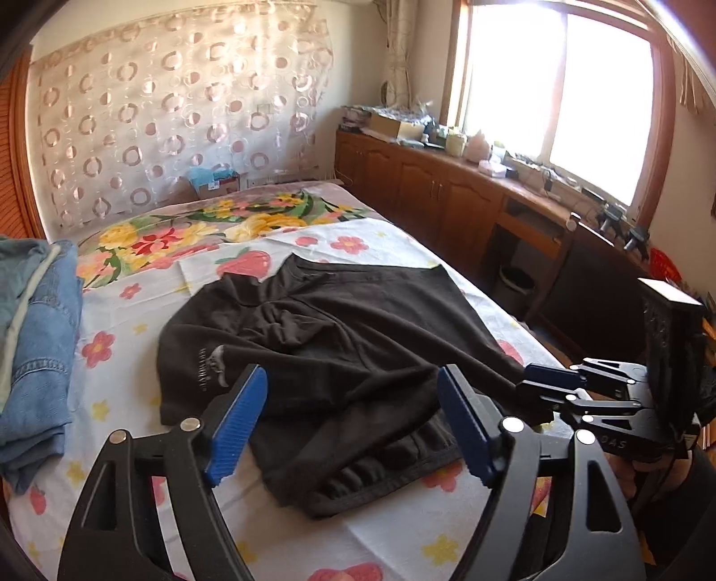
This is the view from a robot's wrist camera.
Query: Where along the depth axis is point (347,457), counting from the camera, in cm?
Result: 17.1 centimeters
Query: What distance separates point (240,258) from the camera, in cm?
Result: 36.9 centimeters
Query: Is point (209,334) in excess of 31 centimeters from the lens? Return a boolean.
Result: false
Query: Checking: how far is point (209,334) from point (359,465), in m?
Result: 0.173 meters
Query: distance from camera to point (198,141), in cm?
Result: 144.7 centimeters
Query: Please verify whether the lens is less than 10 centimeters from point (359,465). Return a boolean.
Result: false
